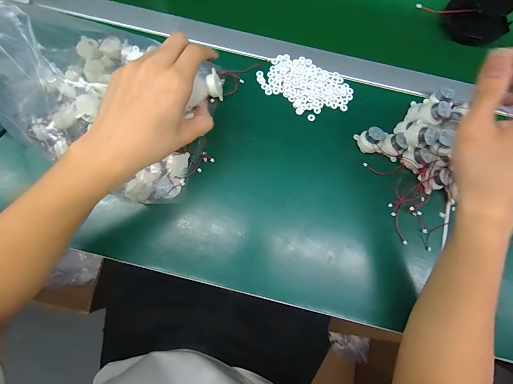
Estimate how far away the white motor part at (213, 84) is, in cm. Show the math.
Opposite edges: (213, 67), (221, 101)
Actual size ≈ 5.1 cm
Size in the image = √((221 - 213)² + (101 - 67)²) = 35 px
Focal length ≈ 260 px
Depth = focal length · actual size / size in the image = 260 · 5.1 / 35 = 37.9 cm
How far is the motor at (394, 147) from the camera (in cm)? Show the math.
Opposite edges: (402, 133), (384, 155)
Actual size ≈ 4.0 cm
Size in the image = √((402 - 384)² + (155 - 133)²) = 28 px
Depth = focal length · actual size / size in the image = 260 · 4.0 / 28 = 37.1 cm
